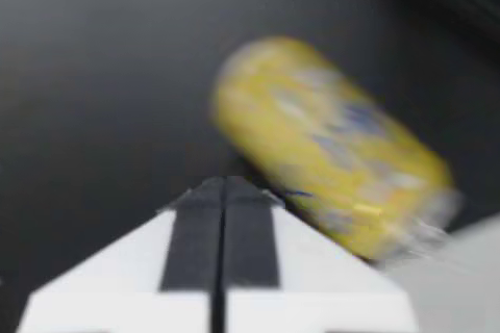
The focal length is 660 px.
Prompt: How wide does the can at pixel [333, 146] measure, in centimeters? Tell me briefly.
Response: The can at pixel [333, 146] has a width of 6.7 centimeters.

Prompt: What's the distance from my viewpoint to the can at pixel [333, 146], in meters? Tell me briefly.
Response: The depth of the can at pixel [333, 146] is 0.314 meters.

